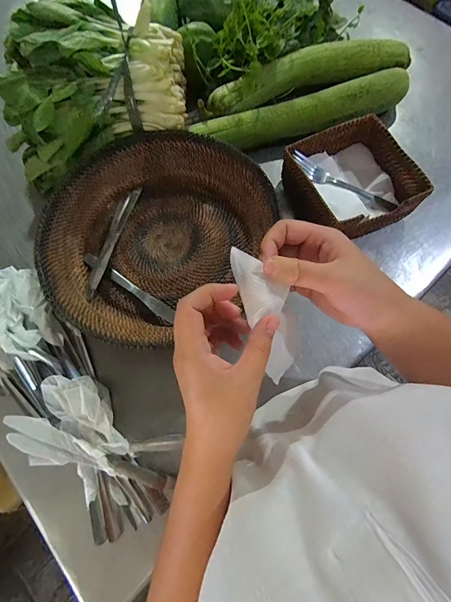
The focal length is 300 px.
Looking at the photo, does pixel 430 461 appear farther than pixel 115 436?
No

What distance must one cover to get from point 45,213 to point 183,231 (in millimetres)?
188

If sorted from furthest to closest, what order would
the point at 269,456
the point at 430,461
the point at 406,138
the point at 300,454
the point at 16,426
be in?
the point at 406,138
the point at 16,426
the point at 269,456
the point at 300,454
the point at 430,461

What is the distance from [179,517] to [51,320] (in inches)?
11.48

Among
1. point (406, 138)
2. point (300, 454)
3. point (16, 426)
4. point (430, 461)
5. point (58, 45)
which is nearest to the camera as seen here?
point (430, 461)

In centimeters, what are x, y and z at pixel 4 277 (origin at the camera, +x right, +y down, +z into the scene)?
(-30.0, -3.1, 41.3)

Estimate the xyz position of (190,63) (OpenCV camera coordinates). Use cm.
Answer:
(-5.9, -40.1, 51.3)

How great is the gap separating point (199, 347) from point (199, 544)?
15.4cm

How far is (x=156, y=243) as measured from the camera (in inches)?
17.82

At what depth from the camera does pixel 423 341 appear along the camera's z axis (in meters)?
0.251

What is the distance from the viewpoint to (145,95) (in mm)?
433

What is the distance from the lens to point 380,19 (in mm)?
624

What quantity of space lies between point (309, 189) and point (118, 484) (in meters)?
0.445

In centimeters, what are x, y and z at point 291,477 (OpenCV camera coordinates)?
(4.6, 12.3, 21.3)

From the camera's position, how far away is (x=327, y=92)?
48.5 centimetres

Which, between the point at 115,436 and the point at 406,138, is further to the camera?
the point at 406,138

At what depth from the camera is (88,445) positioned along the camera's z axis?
1.137 ft

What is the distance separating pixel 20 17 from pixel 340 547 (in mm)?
661

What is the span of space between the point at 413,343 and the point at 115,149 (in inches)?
18.44

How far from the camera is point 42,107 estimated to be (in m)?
0.410

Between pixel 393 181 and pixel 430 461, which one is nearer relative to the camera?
pixel 430 461

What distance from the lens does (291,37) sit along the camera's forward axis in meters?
0.533

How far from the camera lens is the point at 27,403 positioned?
38.6 cm
